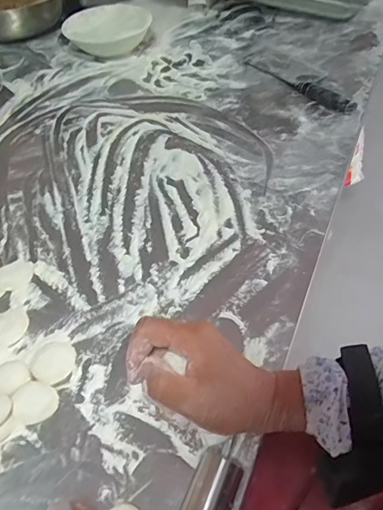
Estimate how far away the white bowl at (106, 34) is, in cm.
89.3
